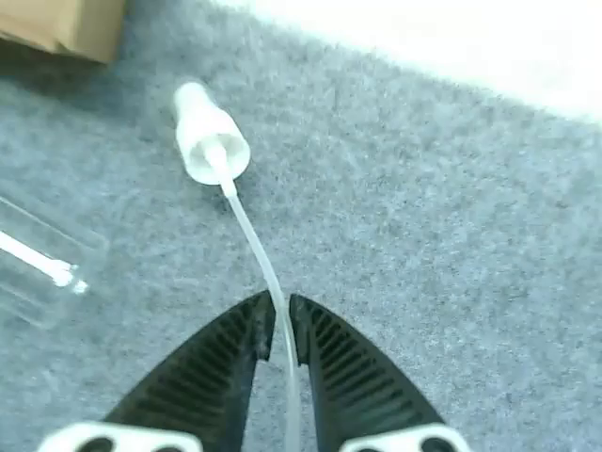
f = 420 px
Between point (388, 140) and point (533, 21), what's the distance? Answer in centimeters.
7.9cm

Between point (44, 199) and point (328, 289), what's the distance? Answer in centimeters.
13.2cm

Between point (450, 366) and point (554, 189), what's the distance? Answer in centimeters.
10.4cm

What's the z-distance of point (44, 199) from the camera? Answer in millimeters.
182mm

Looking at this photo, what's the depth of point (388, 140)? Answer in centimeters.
19.0cm

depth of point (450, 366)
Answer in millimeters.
227mm

